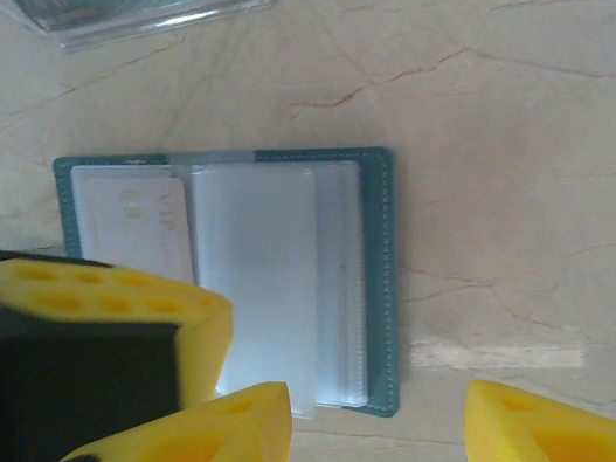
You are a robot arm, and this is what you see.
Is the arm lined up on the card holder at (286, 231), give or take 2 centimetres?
no

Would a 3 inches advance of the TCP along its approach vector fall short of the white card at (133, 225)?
yes

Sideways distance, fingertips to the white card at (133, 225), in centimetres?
10.2 centimetres to the left

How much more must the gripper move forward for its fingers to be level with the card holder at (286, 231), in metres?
0.085 metres

